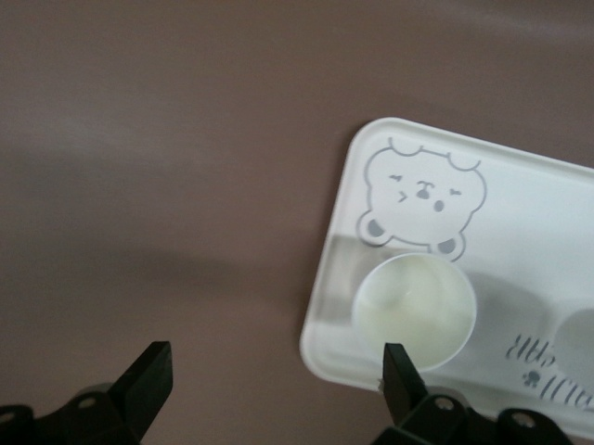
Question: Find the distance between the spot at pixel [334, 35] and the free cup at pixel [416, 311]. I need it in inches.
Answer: 9.3in

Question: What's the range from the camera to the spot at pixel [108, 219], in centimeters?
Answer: 29.6cm

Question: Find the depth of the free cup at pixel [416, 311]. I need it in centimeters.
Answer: 30.4cm

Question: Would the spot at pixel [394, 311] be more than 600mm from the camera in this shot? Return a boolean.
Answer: False

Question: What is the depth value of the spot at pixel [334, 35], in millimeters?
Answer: 285mm

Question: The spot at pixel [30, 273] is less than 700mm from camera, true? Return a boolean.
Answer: True

